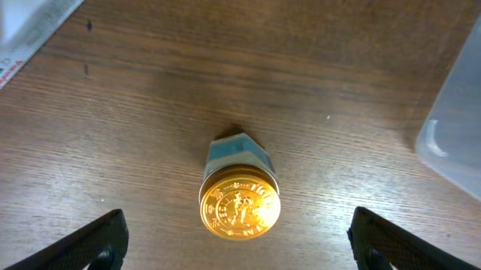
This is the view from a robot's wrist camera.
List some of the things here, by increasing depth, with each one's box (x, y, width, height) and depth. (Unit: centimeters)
- bottle with gold cap: [199, 133, 81, 108], 11.3 cm
- translucent plastic container: [416, 16, 65, 184], 16.7 cm

